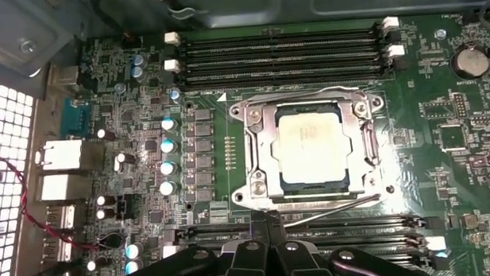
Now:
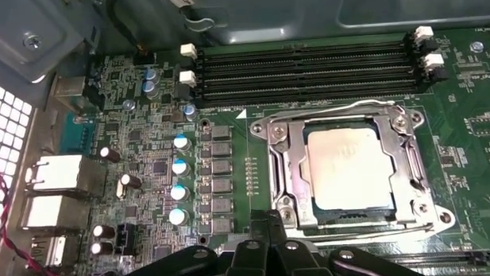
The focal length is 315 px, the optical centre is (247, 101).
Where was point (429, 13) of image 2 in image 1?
[399, 0]
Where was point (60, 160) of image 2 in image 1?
[63, 144]
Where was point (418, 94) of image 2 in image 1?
[381, 79]
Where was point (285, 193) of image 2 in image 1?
[258, 169]
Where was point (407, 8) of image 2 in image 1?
out of view
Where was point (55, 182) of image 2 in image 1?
[61, 163]
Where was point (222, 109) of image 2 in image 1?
[205, 92]
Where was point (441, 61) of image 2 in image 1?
[402, 52]
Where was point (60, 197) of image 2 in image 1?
[66, 176]
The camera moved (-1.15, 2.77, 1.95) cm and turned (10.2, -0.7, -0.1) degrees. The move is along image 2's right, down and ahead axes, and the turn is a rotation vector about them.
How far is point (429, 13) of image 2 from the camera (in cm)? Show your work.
Same point in image 1: (399, 0)
Lens distortion: small
Without the rotation = (399, 0) rotated by (-10.2, 0.7, 0.1) degrees = (398, 59)
Shift in y = 59 - 13 = 46 px
Pixels from centre = 59 - 101 = -42 px
Depth = (focal length × move down - pixels from centre × move ahead) / shift = (315 × 2.77 - (-42) × 1.95) / 46 = (872.55 - (-81.9)) / 46 = 954.45 / 46 = 20.7 cm
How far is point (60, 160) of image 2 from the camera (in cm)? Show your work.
Same point in image 1: (63, 144)
Lens distortion: small
Without the rotation = (63, 144) rotated by (-10.2, 0.7, 0.1) degrees = (61, 202)
Shift in y = 202 - 160 = 42 px
Pixels from centre = 202 - 101 = 101 px
Depth = (focal length × move down - pixels from centre × move ahead) / shift = (315 × 2.77 - 101 × 1.95) / 42 = (872.55 - 196.95) / 42 = 675.6 / 42 = 16.1 cm
